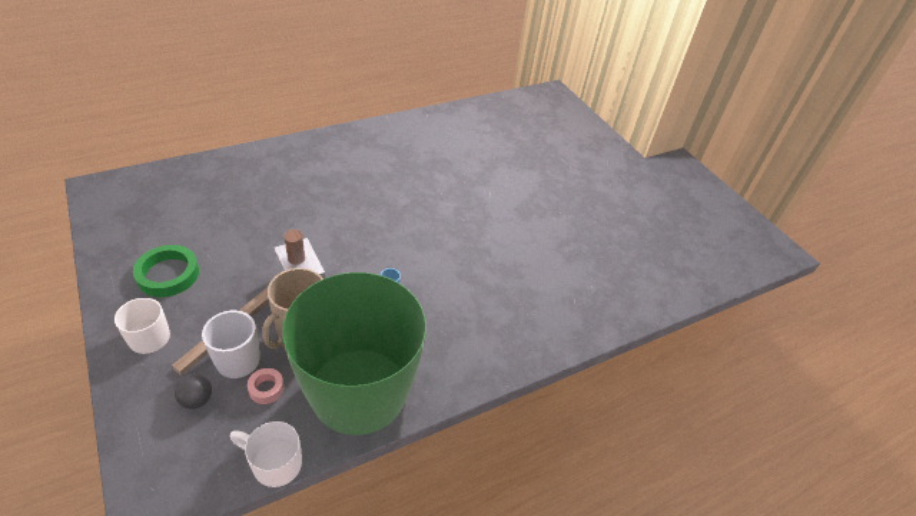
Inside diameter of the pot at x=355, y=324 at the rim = 7.5 in
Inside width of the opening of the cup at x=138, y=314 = 2.5 in
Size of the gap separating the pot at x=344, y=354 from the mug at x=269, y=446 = 1.5 in
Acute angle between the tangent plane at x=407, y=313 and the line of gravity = 5 degrees
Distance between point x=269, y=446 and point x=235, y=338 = 7.8 in
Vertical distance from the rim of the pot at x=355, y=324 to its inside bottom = 6.6 in
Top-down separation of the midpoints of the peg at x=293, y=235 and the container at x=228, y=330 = 7.0 in
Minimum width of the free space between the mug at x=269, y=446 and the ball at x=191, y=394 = 3.0 in
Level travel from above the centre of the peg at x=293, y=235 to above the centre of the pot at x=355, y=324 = 9.7 in
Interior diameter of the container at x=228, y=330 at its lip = 2.7 in
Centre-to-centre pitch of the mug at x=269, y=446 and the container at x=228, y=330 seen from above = 7.7 in
